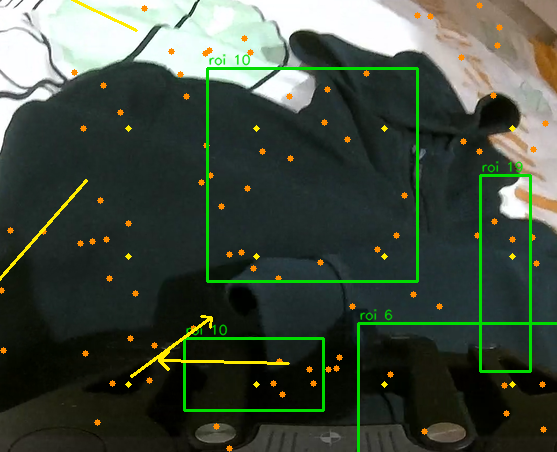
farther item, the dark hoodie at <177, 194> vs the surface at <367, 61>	the surface at <367, 61>
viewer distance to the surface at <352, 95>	0.268 meters
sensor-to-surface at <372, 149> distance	0.251 meters
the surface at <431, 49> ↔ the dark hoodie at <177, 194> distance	0.461 meters
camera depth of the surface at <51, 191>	0.142 meters
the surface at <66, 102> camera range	0.163 meters
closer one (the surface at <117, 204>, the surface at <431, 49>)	the surface at <117, 204>
